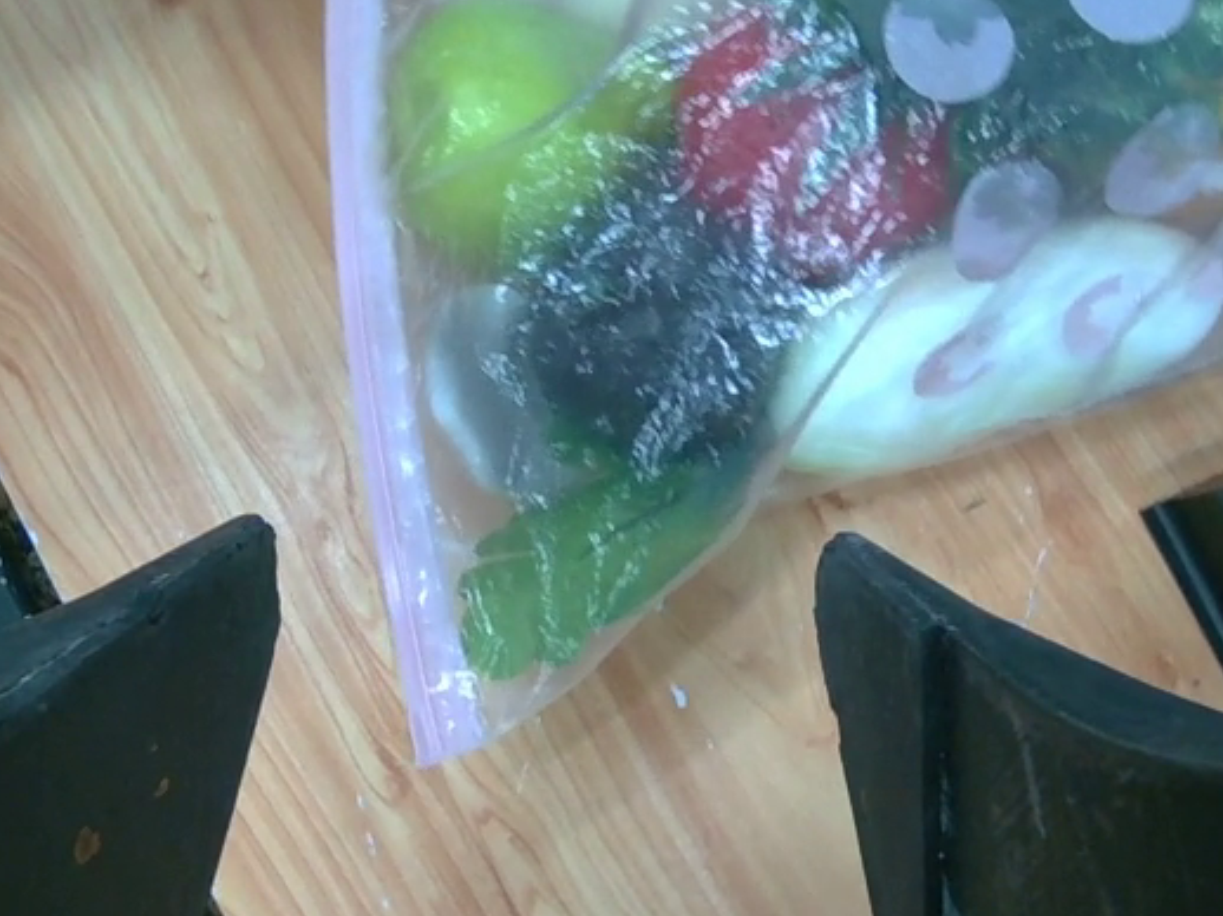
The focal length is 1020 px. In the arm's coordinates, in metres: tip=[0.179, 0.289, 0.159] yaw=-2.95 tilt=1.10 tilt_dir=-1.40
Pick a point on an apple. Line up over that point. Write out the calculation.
Apple: at (501, 62)
Spot straight below the gripper: (550, 585)
Offset right in the image: about -0.013 m
Offset up in the image: about 0.126 m
Image right, in the arm's axes = (cos(yaw), sin(yaw)) = (cos(-2.95), sin(-2.95)) = (-0.982, -0.190)
Image up, in the arm's axes = (-sin(yaw), cos(yaw)) = (0.190, -0.982)
Move = offset right * image right + offset up * image up = -0.013 * (-0.982, -0.190) + 0.126 * (0.190, -0.982) = (0.037, -0.121) m
Goal = tip + move = (0.179, 0.289) + (0.037, -0.121) = (0.216, 0.168) m
Length of the move = sqrt(0.037^2 + (-0.121)^2) = 0.127 m
Lined up already (within 0.02 m)? 0.127 >= 0.02, so no
